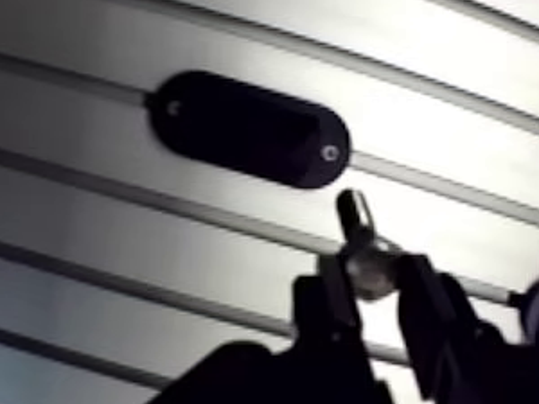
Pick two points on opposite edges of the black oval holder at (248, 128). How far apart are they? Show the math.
Real span ≈ 4.5 cm
Edges: (235, 170), (259, 86)
Span in the image = √((259 − 235)² + (170 − 86)²) = 87 px
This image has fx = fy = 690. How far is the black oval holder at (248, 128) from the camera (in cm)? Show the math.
Distance from the camera = focal length × real span ÷ span in the image = 690 × 4.5 ÷ 87 = 35.7 cm
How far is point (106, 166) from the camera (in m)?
0.357
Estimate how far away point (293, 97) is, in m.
0.348
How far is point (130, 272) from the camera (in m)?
0.366
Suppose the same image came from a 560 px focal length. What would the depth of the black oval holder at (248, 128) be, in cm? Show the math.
Distance from the camera = focal length × real span ÷ span in the image = 560 × 4.5 ÷ 87 = 29.0 cm
